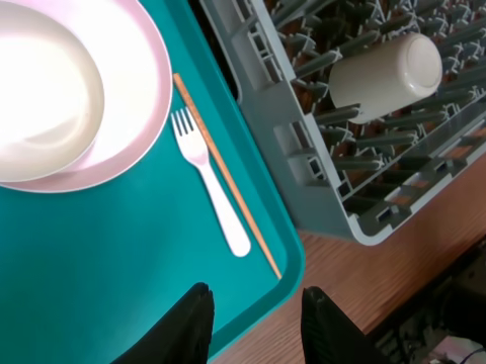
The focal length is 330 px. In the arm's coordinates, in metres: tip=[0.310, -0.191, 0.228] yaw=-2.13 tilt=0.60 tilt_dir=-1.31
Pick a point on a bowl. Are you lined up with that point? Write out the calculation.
Bowl: pixel (19, 89)
Spot straight below the gripper: (149, 210)
Error right in the picture ≈ -0.099 m
Error up in the picture ≈ 0.101 m
Picture right, in the arm's axes = (cos(yaw), sin(yaw)) = (cos(-2.13), sin(-2.13)) = (-0.531, -0.848)
Picture up, in the arm's axes = (-sin(yaw), cos(yaw)) = (0.848, -0.531)
Move = error right × picture right + error up × picture up = -0.099 × (-0.531, -0.848) + 0.101 × (0.848, -0.531) = (0.138, 0.030) m
Goal = tip + move = (0.310, -0.191) + (0.138, 0.030) = (0.448, -0.161) m
Distance to move = √(0.138² + 0.030²) = 0.141 m
Lined up (within 0.02 m)? 0.141 ≥ 0.02, so no
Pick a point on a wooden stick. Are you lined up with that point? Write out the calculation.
Wooden stick: pixel (177, 76)
Spot straight below the gripper: (149, 210)
Error right in the picture ≈ 0.025 m
Error up in the picture ≈ 0.126 m
Picture right, in the arm's axes = (cos(yaw), sin(yaw)) = (cos(-2.13), sin(-2.13)) = (-0.531, -0.848)
Picture up, in the arm's axes = (-sin(yaw), cos(yaw)) = (0.848, -0.531)
Move = error right × picture right + error up × picture up = 0.025 × (-0.531, -0.848) + 0.126 × (0.848, -0.531) = (0.094, -0.088) m
Goal = tip + move = (0.310, -0.191) + (0.094, -0.088) = (0.404, -0.279) m
Distance to move = √(0.094² + (-0.088)²) = 0.129 m
Lined up (within 0.02 m)? 0.129 ≥ 0.02, so no
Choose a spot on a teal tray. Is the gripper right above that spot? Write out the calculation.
Teal tray: pixel (65, 268)
Spot straight below the gripper: (149, 210)
Error right in the picture ≈ -0.070 m
Error up in the picture ≈ -0.047 m
Picture right, in the arm's axes = (cos(yaw), sin(yaw)) = (cos(-2.13), sin(-2.13)) = (-0.531, -0.848)
Picture up, in the arm's axes = (-sin(yaw), cos(yaw)) = (0.848, -0.531)
Move = error right × picture right + error up × picture up = -0.070 × (-0.531, -0.848) + (-0.047) × (0.848, -0.531) = (-0.003, 0.084) m
Goal = tip + move = (0.310, -0.191) + (-0.003, 0.084) = (0.307, -0.107) m
Distance to move = √((-0.003)² + 0.084²) = 0.084 m
Lined up (within 0.02 m)? 0.084 ≥ 0.02, so no
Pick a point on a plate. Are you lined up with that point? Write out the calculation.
Plate: pixel (111, 24)
Spot straight below the gripper: (149, 210)
Error right in the picture ≈ -0.032 m
Error up in the picture ≈ 0.163 m
Picture right, in the arm's axes = (cos(yaw), sin(yaw)) = (cos(-2.13), sin(-2.13)) = (-0.531, -0.848)
Picture up, in the arm's axes = (-sin(yaw), cos(yaw)) = (0.848, -0.531)
Move = error right × picture right + error up × picture up = -0.032 × (-0.531, -0.848) + 0.163 × (0.848, -0.531) = (0.155, -0.059) m
Goal = tip + move = (0.310, -0.191) + (0.155, -0.059) = (0.465, -0.250) m
Distance to move = √(0.155² + (-0.059)²) = 0.166 m
Lined up (within 0.02 m)? 0.166 ≥ 0.02, so no
